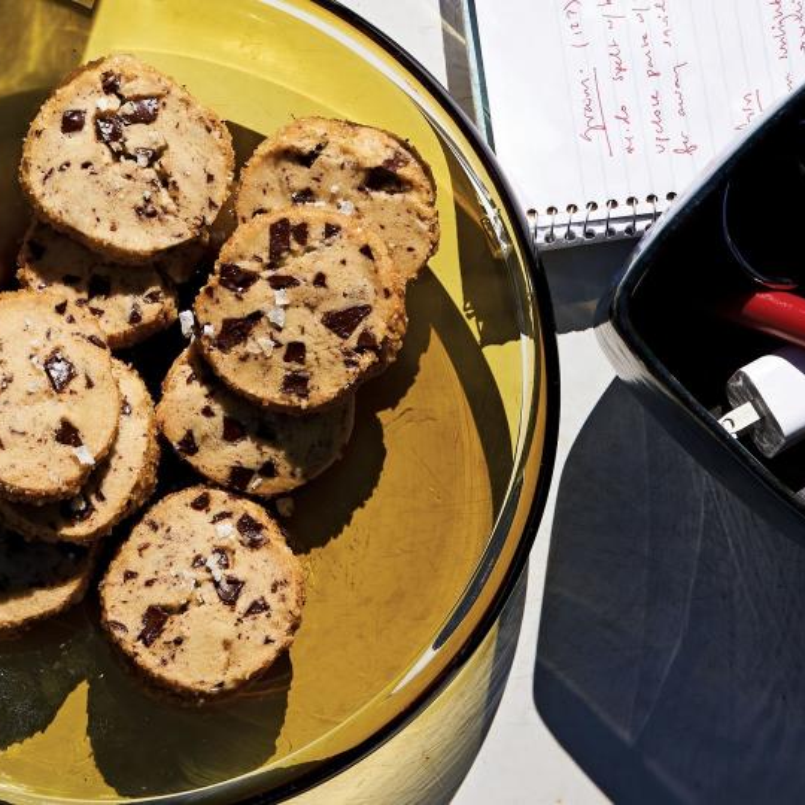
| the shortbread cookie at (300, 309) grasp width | 6.1 cm |
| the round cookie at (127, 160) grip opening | 6.0 cm |
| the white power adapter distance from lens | 56.9 cm |
